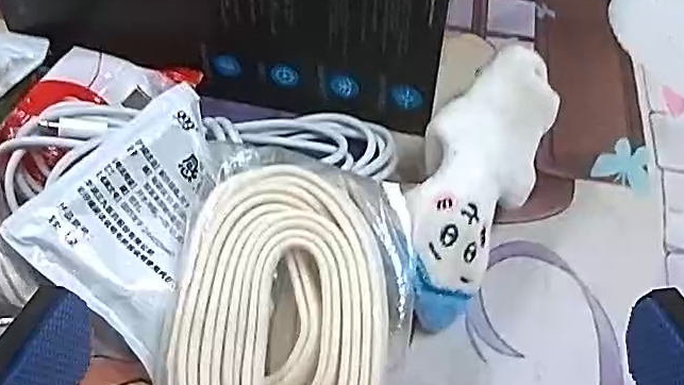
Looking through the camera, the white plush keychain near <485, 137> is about 18.4 centimeters away.
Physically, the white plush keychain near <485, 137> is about 9.0 centimeters in length.
